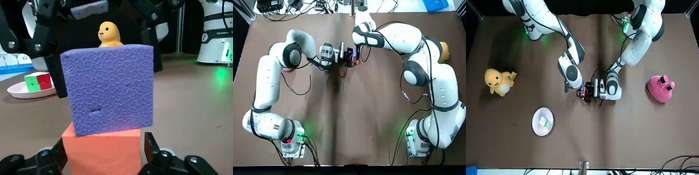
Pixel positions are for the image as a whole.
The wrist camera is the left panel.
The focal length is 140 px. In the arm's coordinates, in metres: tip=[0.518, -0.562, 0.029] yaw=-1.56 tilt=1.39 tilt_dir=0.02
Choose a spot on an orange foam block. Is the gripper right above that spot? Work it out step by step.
Orange foam block: pixel (104, 149)
Spot straight below the gripper: (112, 157)
Error right in the image ≈ 0.002 m
Error up in the image ≈ -0.046 m, ignoring height (the point only appears above the landing spot because of the viewpoint)
Image right, in the arm's axes = (cos(yaw), sin(yaw)) = (cos(-1.56), sin(-1.56)) = (0.011, -1.000)
Image up, in the arm's axes = (-sin(yaw), cos(yaw)) = (1.000, 0.011)
Move = error right · image right + error up · image up = 0.002 · (0.011, -1.000) + (-0.046) · (1.000, 0.011) = (-0.046, -0.003) m
Goal = tip + move = (0.518, -0.562) + (-0.046, -0.003) = (0.472, -0.565) m
Distance to move = √((-0.046)² + (-0.003)²) = 0.046 m
Lined up (within 0.02 m)? 0.046 ≥ 0.02, so no
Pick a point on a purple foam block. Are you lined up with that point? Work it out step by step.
Purple foam block: pixel (108, 88)
Spot straight below the gripper: (112, 157)
Error right in the image ≈ 0.010 m, ignoring height (the point only appears left of the landing spot because of the viewpoint)
Error up in the image ≈ -0.044 m, ignoring height (the point only appears above the landing spot because of the viewpoint)
Image right, in the arm's axes = (cos(yaw), sin(yaw)) = (cos(-1.56), sin(-1.56)) = (0.011, -1.000)
Image up, in the arm's axes = (-sin(yaw), cos(yaw)) = (1.000, 0.011)
Move = error right · image right + error up · image up = 0.010 · (0.011, -1.000) + (-0.044) · (1.000, 0.011) = (-0.044, -0.010) m
Goal = tip + move = (0.518, -0.562) + (-0.044, -0.010) = (0.474, -0.572) m
Distance to move = √((-0.044)² + (-0.010)²) = 0.045 m
Lined up (within 0.02 m)? 0.045 ≥ 0.02, so no
